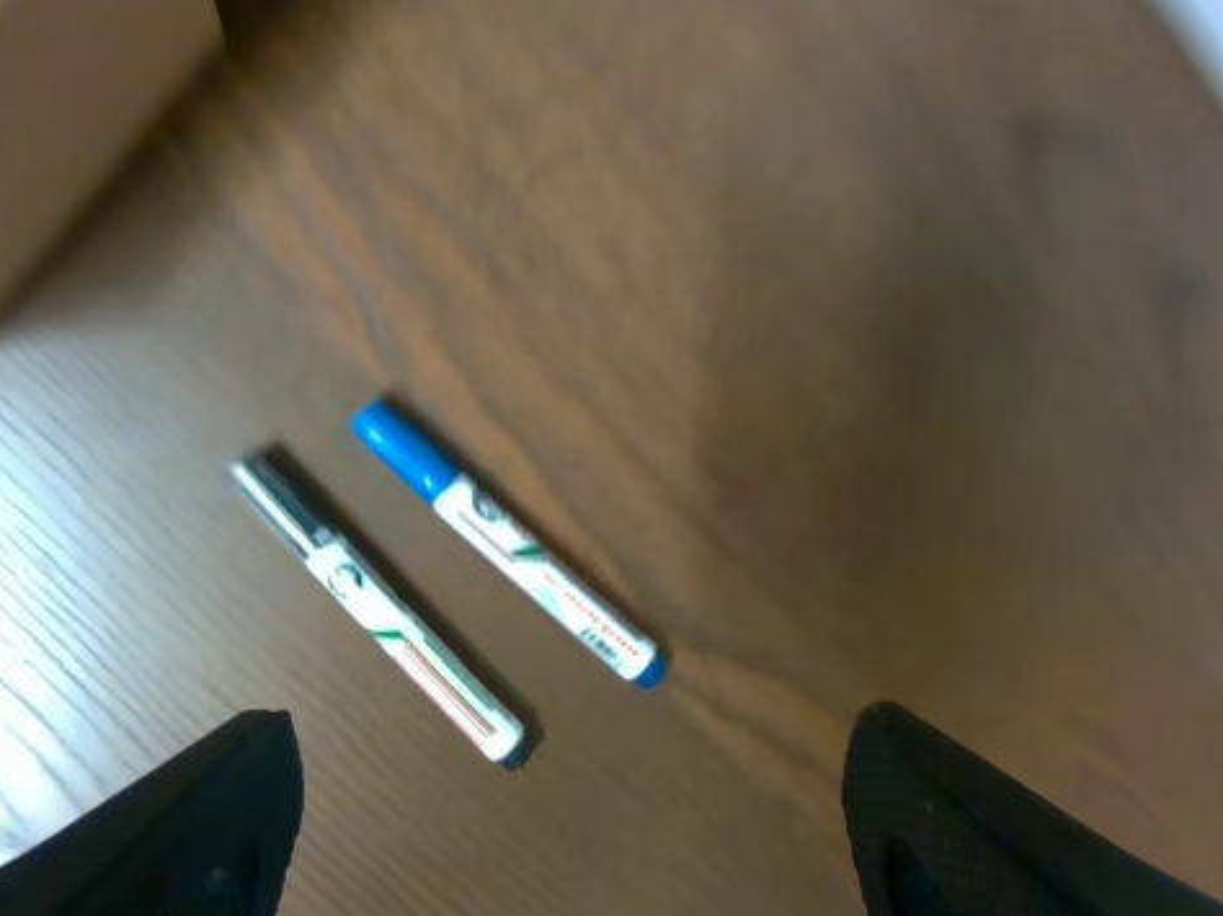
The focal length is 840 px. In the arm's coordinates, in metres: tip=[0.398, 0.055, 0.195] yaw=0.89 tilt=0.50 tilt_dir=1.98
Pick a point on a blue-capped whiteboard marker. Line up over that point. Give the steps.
Blue-capped whiteboard marker: pixel (385, 429)
Where the gripper would land: (423, 568)
Gap right in the picture: about -0.014 m
Gap up in the picture: about 0.047 m
Picture right, in the arm's axes = (cos(yaw), sin(yaw)) = (cos(0.89), sin(0.89)) = (0.629, 0.777)
Picture up, in the arm's axes = (-sin(yaw), cos(yaw)) = (-0.777, 0.629)
Move = gap right * picture right + gap up * picture up = -0.014 * (0.629, 0.777) + 0.047 * (-0.777, 0.629) = (-0.045, 0.019) m
New position = tip + move = (0.398, 0.055) + (-0.045, 0.019) = (0.353, 0.074) m
Length of the move = sqrt((-0.045)^2 + 0.019^2) = 0.049 m
Lined up before moving (within 0.02 m)? 0.049 >= 0.02, so no
